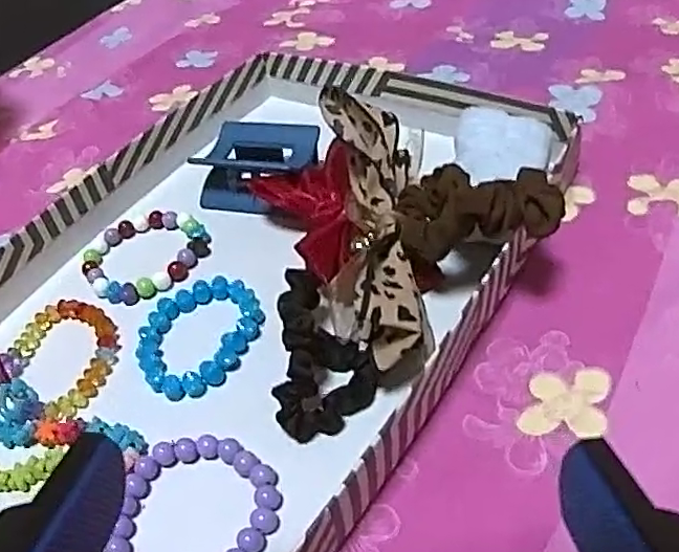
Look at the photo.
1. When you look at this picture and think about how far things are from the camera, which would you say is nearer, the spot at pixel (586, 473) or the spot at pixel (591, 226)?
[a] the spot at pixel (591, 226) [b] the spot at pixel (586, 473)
b
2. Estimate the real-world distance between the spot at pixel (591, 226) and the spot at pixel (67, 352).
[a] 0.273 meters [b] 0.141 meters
a
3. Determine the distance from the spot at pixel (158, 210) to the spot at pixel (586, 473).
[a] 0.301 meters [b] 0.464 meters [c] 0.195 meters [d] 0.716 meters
a
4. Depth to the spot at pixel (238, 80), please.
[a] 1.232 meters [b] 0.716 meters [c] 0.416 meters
c
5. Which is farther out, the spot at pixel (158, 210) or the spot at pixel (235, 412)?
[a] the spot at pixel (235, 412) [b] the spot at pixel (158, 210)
b
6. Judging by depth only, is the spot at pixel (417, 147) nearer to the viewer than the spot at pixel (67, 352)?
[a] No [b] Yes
a
